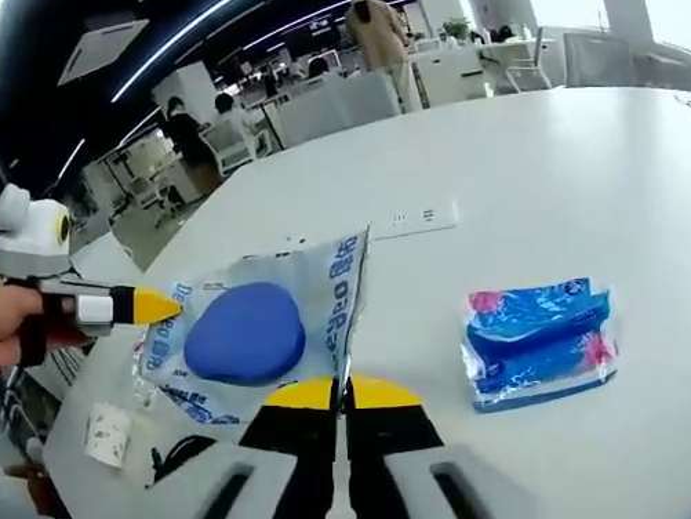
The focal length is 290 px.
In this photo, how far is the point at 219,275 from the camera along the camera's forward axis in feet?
0.747

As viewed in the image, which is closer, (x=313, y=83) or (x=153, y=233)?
(x=313, y=83)

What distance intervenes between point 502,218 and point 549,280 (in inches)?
4.60

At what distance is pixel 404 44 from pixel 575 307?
8.745 ft

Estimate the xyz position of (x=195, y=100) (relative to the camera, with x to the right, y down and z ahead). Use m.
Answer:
(-2.682, -2.827, 4.111)

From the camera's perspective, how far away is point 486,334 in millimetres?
201

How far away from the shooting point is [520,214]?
12.72 inches

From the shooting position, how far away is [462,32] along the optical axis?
2.344 metres

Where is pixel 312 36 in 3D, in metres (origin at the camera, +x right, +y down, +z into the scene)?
(-0.349, -2.461, 2.509)

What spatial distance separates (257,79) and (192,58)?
2.558 m

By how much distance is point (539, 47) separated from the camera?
150.2 centimetres

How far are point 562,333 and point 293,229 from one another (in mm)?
435

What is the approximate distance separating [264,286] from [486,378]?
0.181 m

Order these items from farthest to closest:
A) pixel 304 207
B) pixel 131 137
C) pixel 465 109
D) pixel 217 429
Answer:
pixel 131 137 → pixel 465 109 → pixel 304 207 → pixel 217 429

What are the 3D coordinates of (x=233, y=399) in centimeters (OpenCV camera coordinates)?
(-7.1, 9.2, 16.3)

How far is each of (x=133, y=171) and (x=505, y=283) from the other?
18.563 ft

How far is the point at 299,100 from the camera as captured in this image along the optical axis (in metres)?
0.990

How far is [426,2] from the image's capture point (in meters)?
3.538

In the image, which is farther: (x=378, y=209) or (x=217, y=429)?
(x=378, y=209)

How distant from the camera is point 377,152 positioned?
0.641 metres

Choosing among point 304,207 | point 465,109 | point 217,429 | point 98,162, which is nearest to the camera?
point 217,429

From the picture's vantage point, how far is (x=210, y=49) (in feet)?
12.749

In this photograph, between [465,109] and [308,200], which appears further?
[465,109]
